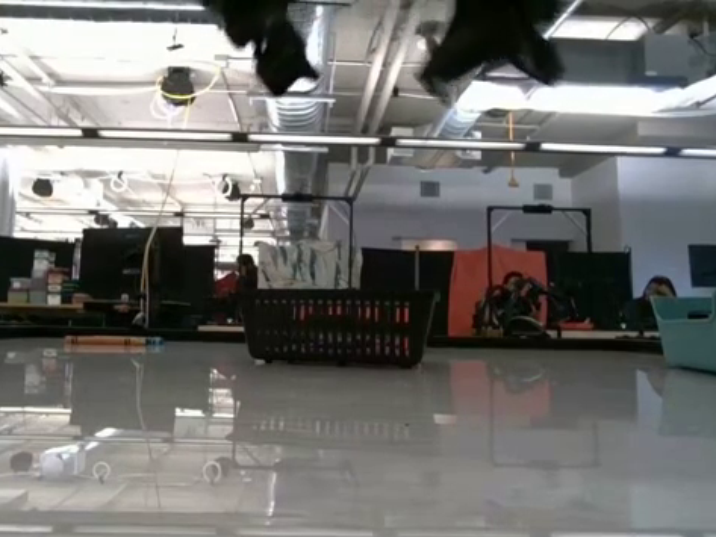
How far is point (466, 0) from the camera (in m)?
0.384
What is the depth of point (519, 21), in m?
0.402
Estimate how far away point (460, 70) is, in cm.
39.8
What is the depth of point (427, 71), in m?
0.406
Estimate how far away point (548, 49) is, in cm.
41.4
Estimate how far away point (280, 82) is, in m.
0.567
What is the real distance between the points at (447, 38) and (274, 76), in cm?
18.5
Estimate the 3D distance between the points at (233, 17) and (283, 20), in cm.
4.6
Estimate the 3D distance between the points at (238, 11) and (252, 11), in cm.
1.3
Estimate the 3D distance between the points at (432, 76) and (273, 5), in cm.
16.0
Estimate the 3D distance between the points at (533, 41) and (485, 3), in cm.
7.4
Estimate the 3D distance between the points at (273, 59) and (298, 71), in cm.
3.9
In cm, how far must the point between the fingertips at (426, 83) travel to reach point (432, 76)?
1.0
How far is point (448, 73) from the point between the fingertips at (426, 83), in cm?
2.0
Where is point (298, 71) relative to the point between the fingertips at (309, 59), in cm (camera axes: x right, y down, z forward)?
-1.0, 0.1, 2.5
